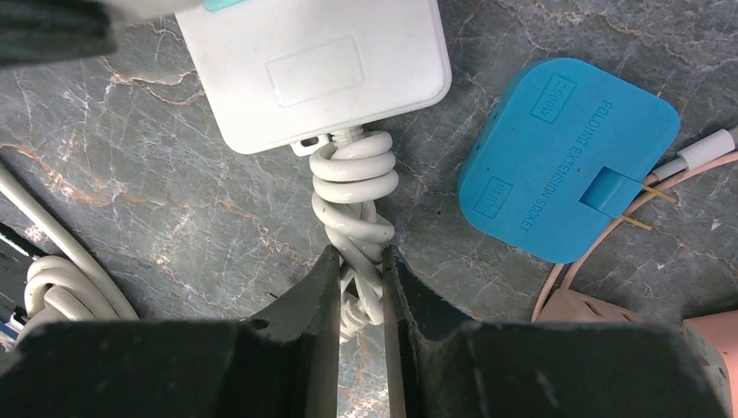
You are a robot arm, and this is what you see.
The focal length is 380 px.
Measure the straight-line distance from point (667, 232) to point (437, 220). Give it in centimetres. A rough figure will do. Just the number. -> 9
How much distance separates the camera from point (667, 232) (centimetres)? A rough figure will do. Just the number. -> 15
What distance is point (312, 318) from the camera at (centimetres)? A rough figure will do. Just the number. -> 8
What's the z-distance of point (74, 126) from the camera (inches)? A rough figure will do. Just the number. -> 7
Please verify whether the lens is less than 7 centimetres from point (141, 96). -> nope
